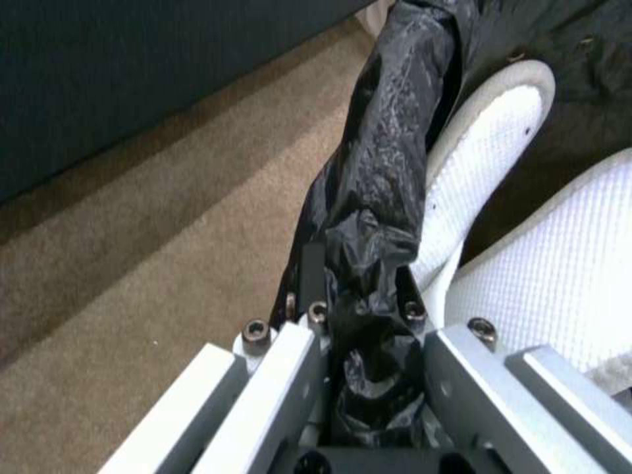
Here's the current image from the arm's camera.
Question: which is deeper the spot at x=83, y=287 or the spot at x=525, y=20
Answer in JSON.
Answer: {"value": "spot at x=83, y=287"}

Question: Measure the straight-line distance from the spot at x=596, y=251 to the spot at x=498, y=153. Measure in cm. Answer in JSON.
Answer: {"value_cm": 6.2}

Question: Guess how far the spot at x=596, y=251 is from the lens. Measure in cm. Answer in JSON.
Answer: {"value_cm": 16.4}

